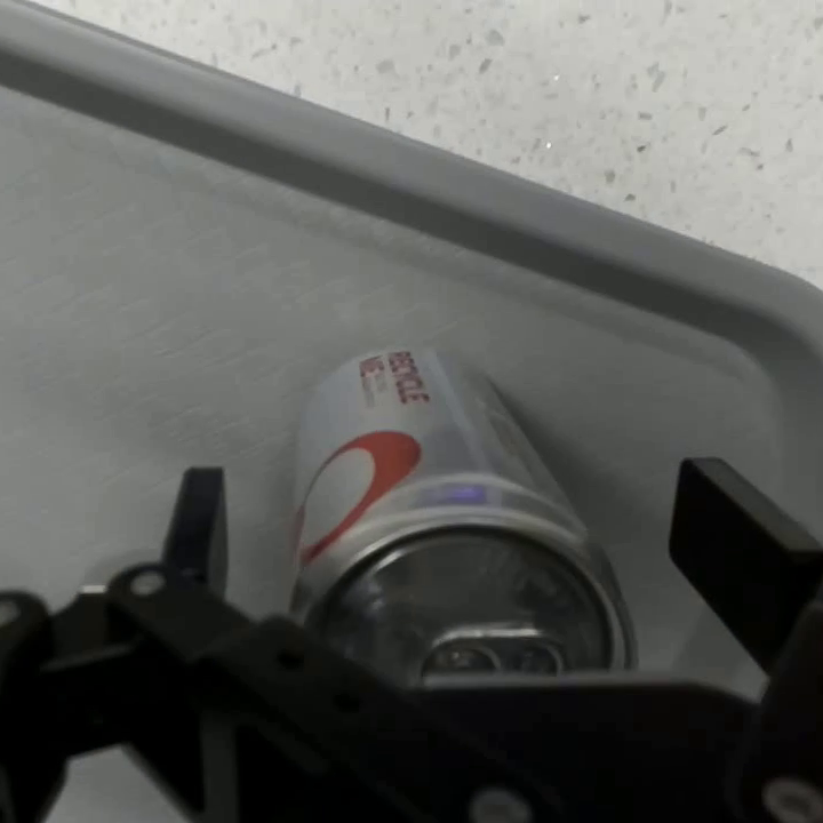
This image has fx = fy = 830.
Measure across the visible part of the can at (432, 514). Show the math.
Actual size ≈ 4.8 cm
Edge pixels: (295, 528), (568, 502)
Size in pixels = sqrt((568 - 295)^2 + (528 - 502)^2) = 274 px
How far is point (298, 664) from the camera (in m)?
0.09
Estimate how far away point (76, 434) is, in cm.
23.3
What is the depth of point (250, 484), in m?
0.24
